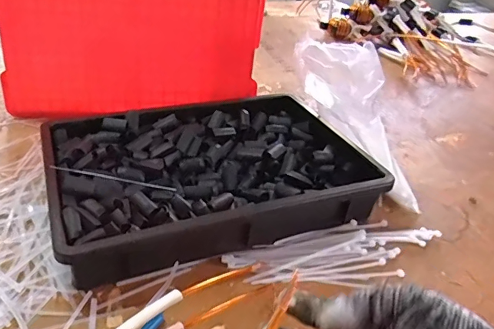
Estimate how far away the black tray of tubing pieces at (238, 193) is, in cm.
55.3
